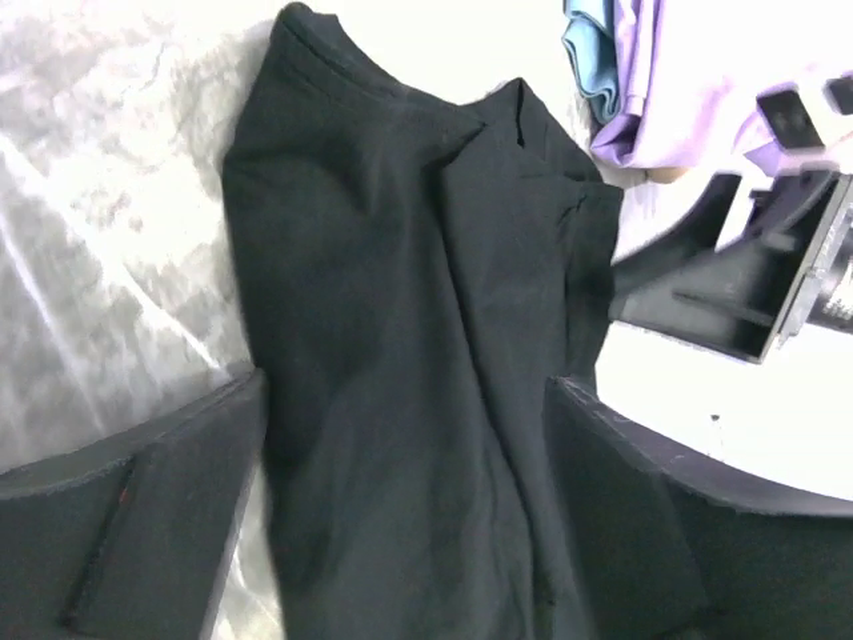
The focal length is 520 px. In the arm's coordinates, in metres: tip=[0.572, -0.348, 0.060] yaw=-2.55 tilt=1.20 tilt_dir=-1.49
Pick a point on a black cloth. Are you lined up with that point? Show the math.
Black cloth: pixel (387, 308)
Spot straight below the gripper: (333, 381)
Gap right in the image ≈ 0.024 m
Gap up in the image ≈ 0.025 m
Image right, in the arm's axes = (cos(yaw), sin(yaw)) = (cos(-2.55), sin(-2.55)) = (-0.830, -0.558)
Image up, in the arm's axes = (-sin(yaw), cos(yaw)) = (0.558, -0.830)
Move = gap right * image right + gap up * image up = 0.024 * (-0.830, -0.558) + 0.025 * (0.558, -0.830) = (-0.006, -0.034) m
Goal = tip + move = (0.572, -0.348) + (-0.006, -0.034) = (0.566, -0.382) m
Length of the move = sqrt((-0.006)^2 + (-0.034)^2) = 0.035 m
Lined up (within 0.02 m)? 0.035 >= 0.02, so no
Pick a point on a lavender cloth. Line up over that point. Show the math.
Lavender cloth: pixel (707, 80)
Spot straight below the gripper: (333, 381)
Gap right in the image ≈ 0.253 m
Gap up in the image ≈ 0.189 m
Image right, in the arm's axes = (cos(yaw), sin(yaw)) = (cos(-2.55), sin(-2.55)) = (-0.830, -0.558)
Image up, in the arm's axes = (-sin(yaw), cos(yaw)) = (0.558, -0.830)
Move = gap right * image right + gap up * image up = 0.253 * (-0.830, -0.558) + 0.189 * (0.558, -0.830) = (-0.105, -0.298) m
Goal = tip + move = (0.572, -0.348) + (-0.105, -0.298) = (0.467, -0.646) m
Length of the move = sqrt((-0.105)^2 + (-0.298)^2) = 0.316 m
Lined up before moving (within 0.02 m)? 0.316 >= 0.02, so no
